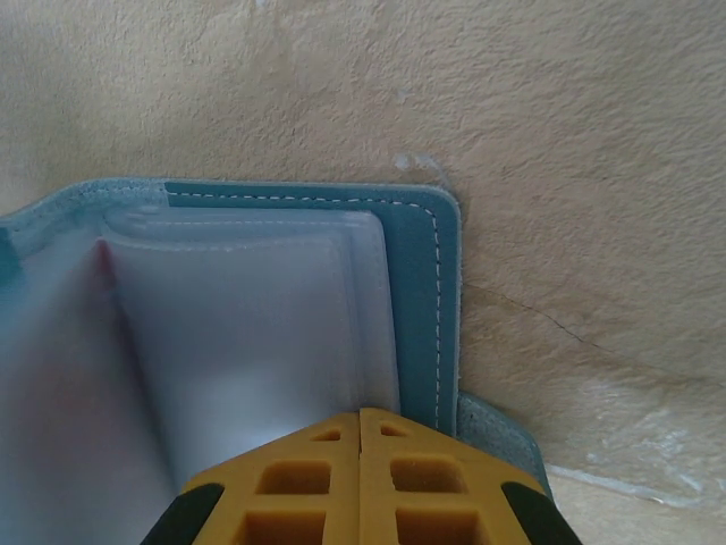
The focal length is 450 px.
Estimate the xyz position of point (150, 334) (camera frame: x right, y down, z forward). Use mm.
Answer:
(-46, 14, 98)

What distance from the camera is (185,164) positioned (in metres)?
0.09

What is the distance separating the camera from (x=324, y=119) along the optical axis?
2.89 inches

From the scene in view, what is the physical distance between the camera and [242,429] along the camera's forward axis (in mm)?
102

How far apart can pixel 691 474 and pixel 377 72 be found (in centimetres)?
8.6

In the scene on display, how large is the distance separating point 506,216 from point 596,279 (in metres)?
0.02

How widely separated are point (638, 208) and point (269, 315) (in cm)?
6.3

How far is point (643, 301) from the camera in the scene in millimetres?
67

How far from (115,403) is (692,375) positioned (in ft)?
0.36

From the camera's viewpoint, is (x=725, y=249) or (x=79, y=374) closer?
(x=725, y=249)

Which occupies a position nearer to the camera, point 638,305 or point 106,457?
point 638,305

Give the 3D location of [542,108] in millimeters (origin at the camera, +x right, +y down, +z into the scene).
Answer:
(25, -22, 61)

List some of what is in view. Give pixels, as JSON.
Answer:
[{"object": "clear sleeves", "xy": [261, 329]}]

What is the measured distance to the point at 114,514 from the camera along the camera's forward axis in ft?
0.32

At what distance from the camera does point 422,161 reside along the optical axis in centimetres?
7.0

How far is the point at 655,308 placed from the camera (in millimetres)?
67

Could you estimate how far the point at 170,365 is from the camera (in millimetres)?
100
